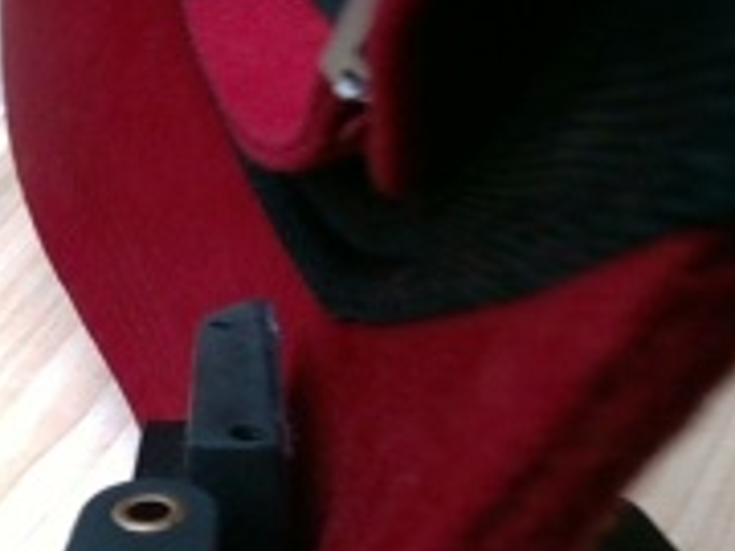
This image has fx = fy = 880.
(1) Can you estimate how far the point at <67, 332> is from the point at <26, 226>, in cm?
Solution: 4.2 cm
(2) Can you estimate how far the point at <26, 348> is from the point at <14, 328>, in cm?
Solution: 0.8 cm
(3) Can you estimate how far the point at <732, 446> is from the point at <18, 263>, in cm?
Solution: 17.9 cm
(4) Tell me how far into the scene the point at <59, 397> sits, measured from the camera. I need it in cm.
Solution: 20.9 cm
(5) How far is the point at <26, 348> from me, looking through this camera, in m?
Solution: 0.218 m
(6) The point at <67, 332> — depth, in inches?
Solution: 8.6 in
